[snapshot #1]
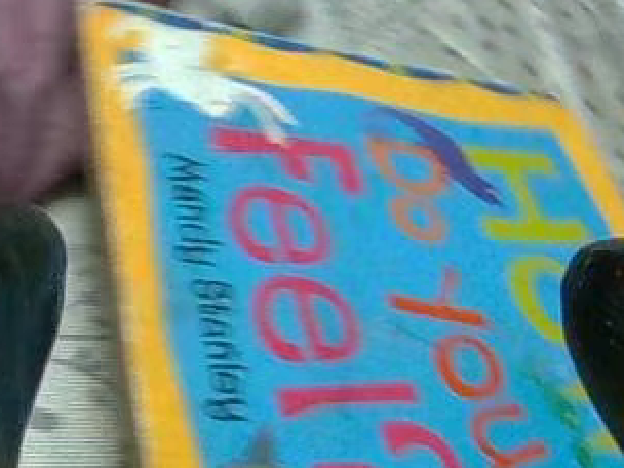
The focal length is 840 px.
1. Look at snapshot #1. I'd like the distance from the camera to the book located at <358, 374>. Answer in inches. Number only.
7.1
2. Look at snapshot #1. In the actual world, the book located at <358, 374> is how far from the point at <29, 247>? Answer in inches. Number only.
4.1
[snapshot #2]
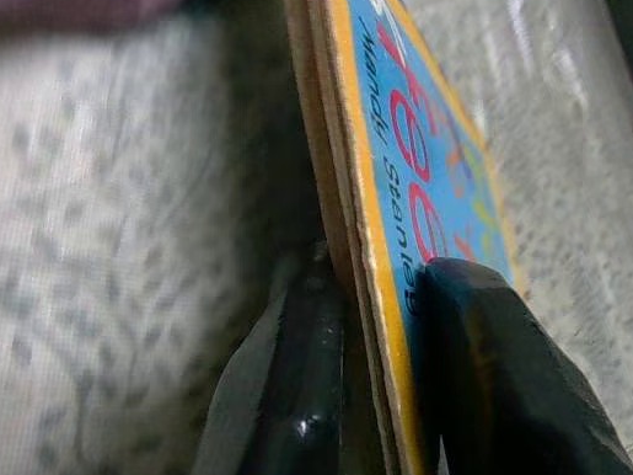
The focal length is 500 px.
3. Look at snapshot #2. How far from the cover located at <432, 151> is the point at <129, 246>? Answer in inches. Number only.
3.3
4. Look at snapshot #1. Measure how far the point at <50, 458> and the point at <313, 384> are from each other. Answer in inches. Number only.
2.1
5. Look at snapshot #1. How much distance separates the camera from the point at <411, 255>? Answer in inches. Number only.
8.3
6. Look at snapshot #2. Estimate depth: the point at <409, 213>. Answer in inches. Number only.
4.0
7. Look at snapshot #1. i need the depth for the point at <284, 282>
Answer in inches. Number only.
7.3
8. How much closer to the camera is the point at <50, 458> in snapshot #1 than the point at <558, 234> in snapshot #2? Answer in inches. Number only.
4.0
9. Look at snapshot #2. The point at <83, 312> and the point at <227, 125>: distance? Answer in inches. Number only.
1.9
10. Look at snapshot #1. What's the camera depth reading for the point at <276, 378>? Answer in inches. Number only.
6.7
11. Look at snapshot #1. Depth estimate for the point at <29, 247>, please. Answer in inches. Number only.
3.6
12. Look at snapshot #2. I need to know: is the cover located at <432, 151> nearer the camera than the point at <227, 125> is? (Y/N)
N
